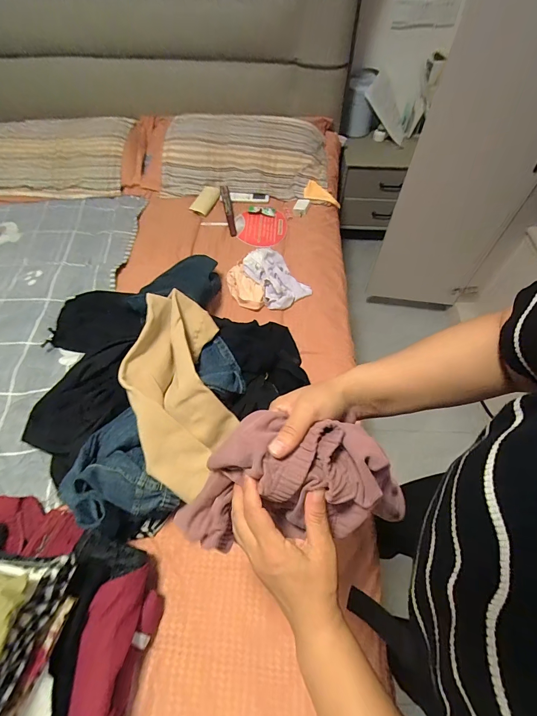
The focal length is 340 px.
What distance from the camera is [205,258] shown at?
3.595ft

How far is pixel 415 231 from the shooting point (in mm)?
1319

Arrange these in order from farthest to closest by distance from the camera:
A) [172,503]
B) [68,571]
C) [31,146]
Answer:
[31,146] → [172,503] → [68,571]

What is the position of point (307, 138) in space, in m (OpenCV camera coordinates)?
(0.168, -0.953, 1.478)

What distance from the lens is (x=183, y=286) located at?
40.25 inches

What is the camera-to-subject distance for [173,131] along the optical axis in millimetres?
1559

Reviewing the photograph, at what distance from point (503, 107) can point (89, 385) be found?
1.266 metres

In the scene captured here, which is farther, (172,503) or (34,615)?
(172,503)

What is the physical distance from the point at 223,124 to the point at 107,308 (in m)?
1.072

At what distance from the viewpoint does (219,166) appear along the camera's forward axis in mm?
1466

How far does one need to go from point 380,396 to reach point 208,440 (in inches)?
18.51

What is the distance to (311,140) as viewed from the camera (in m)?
1.485

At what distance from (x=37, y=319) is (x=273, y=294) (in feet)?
2.368

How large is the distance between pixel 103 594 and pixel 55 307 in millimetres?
835

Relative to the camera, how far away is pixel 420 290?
1.590 m

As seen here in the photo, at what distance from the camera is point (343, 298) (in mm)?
1101

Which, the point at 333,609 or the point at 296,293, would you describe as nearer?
the point at 333,609

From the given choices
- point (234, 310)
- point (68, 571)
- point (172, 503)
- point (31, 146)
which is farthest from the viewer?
point (31, 146)

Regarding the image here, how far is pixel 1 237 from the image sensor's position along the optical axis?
131.0cm

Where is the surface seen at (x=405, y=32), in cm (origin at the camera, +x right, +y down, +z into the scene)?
(61.3, -145.6, 152.2)

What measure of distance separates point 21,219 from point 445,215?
165.7 centimetres

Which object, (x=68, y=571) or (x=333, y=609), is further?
(x=68, y=571)

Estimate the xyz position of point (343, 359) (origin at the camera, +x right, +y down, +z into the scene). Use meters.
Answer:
(0.209, 0.005, 0.948)
